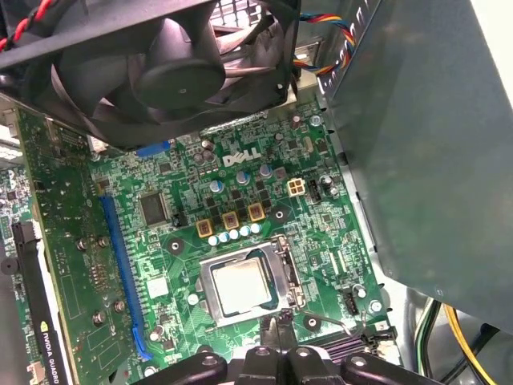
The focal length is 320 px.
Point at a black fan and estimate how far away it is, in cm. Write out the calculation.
Location: (173, 75)
Opposite edges: (43, 109), (296, 34)
Apparent span = sqrt((296 - 43)^2 + (109 - 34)^2) = 264 px
Actual span: about 9.4 cm
Distance from the camera = focal length * actual span / apparent span = 320 * 9.4 / 264 = 11.4 cm
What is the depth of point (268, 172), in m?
0.215
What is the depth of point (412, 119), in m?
0.127
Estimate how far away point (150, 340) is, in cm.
21.5
